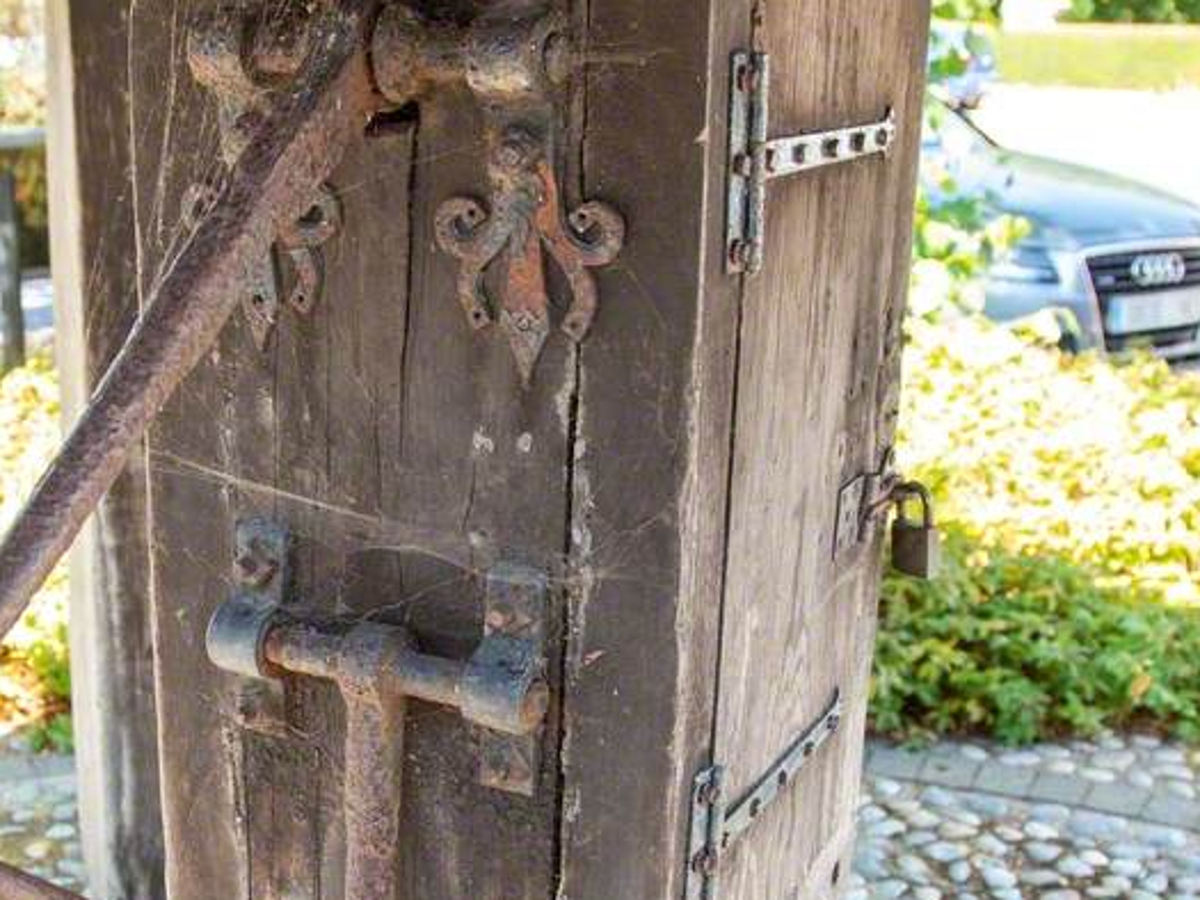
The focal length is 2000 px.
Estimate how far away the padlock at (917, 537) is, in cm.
252.7
